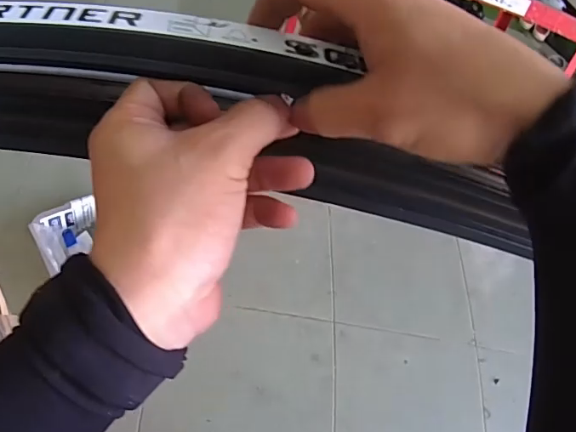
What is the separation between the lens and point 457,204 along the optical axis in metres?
0.309

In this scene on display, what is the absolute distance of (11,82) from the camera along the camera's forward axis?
0.841 feet

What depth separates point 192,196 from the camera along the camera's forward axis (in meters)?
0.195

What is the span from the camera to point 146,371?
18.7 centimetres

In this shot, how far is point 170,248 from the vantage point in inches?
7.32

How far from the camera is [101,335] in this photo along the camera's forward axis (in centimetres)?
17.2

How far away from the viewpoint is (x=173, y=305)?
189mm

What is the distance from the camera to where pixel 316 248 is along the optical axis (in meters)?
1.319
